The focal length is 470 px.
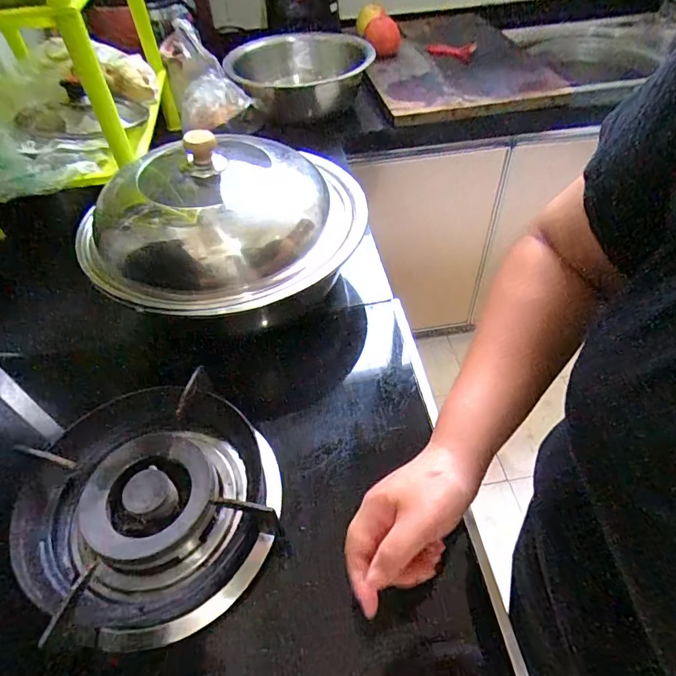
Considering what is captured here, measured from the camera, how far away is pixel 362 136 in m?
0.952

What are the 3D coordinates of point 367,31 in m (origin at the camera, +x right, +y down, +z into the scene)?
(0.068, -0.698, 1.066)

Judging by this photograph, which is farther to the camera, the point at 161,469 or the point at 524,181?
the point at 524,181

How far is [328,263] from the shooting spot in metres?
0.526

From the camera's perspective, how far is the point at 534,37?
130.0 centimetres

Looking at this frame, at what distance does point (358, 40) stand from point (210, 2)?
388 mm

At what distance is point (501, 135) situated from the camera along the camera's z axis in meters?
1.006

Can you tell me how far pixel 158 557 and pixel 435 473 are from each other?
0.247 meters

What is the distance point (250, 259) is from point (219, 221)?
0.166ft

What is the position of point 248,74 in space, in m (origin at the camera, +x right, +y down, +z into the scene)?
(-0.208, -0.610, 1.081)

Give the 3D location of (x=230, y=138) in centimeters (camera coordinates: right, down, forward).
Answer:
(-13.3, -24.7, 57.8)

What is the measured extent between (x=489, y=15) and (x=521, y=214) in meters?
0.576

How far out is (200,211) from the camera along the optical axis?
0.493 metres

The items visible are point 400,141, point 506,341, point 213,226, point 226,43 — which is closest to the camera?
point 506,341

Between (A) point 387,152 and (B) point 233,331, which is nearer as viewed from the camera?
(B) point 233,331

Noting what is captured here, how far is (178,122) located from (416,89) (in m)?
0.526

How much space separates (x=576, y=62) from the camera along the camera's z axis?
1312 mm

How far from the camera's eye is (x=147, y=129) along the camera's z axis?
2.370 ft

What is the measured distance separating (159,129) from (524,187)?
88.9 cm

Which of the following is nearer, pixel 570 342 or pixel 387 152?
pixel 570 342

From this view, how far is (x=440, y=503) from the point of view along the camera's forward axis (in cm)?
31.6

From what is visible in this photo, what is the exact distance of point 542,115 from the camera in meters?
0.986

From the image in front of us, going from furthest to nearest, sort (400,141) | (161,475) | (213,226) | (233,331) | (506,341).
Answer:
1. (400,141)
2. (233,331)
3. (213,226)
4. (161,475)
5. (506,341)
